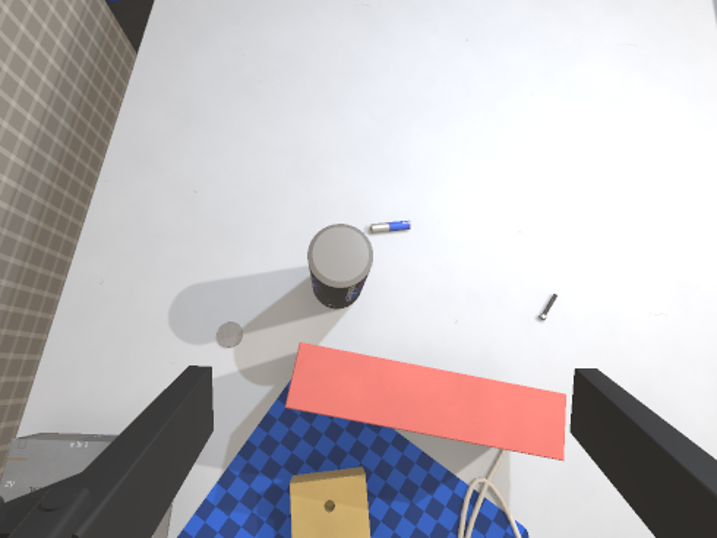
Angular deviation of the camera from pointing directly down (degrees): 13
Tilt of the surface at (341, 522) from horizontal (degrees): 0
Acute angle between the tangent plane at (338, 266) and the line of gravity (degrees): 90
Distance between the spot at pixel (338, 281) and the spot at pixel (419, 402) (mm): 111
